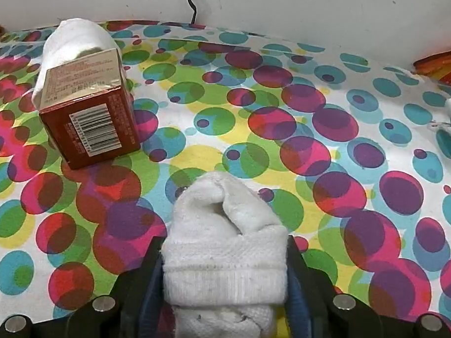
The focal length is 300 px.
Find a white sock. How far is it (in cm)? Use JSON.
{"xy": [225, 246], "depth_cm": 9.4}
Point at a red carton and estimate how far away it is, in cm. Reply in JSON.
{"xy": [85, 101], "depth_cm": 12.8}
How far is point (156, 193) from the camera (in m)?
0.145
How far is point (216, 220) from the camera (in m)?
0.103
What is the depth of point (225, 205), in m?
0.106
